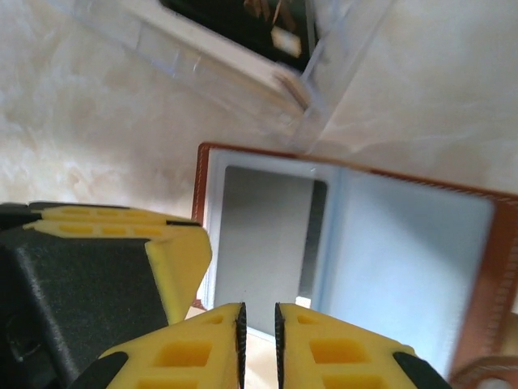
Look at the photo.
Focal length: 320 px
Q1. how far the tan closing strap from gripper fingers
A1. 4.3 inches from the fingertips.

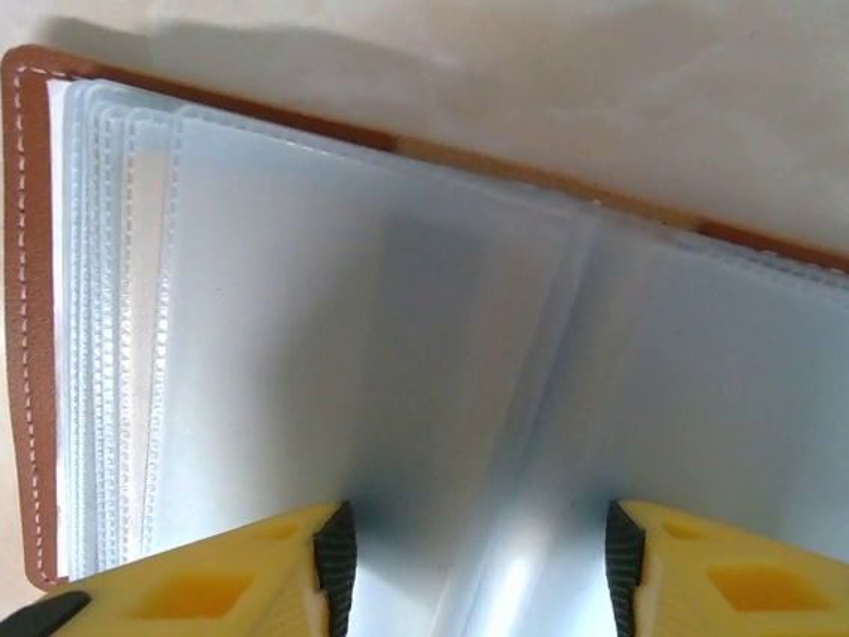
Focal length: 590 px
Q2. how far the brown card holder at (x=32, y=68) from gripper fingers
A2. 3.9 inches from the fingertips.

